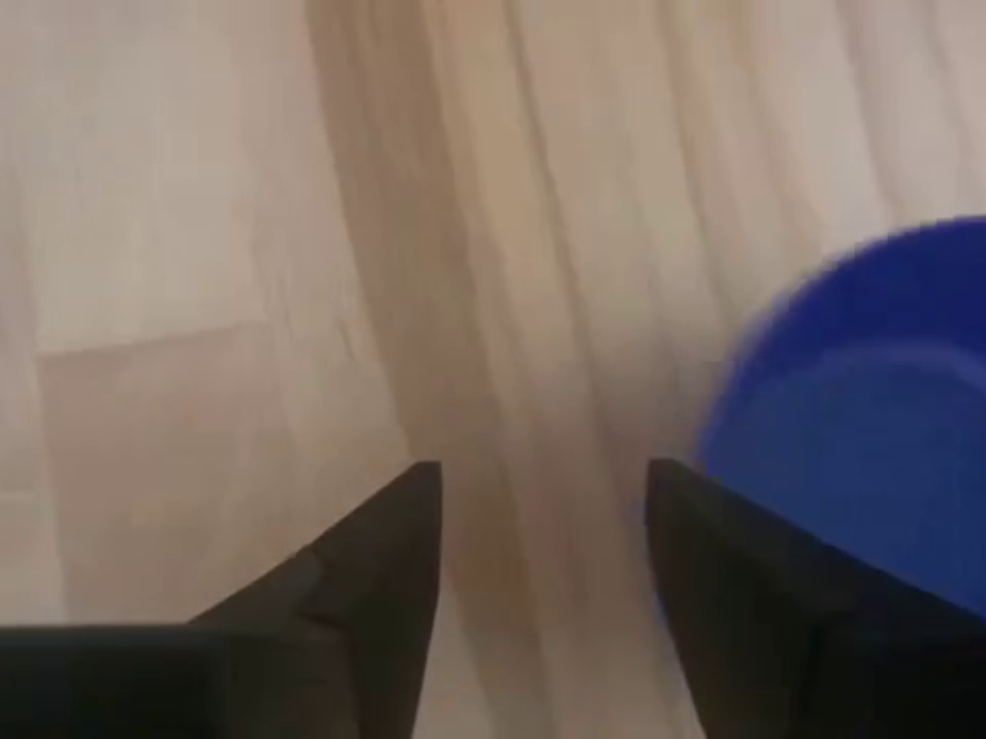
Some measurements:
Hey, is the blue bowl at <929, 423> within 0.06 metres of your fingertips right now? nope
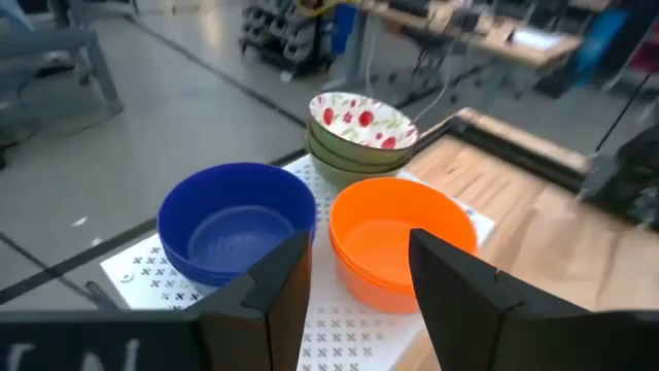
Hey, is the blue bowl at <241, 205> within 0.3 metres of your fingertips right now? yep
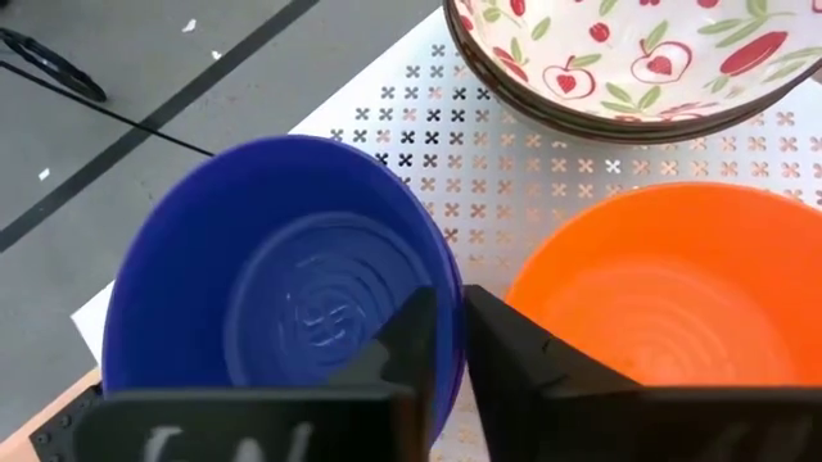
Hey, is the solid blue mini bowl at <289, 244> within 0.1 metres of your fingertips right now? yep
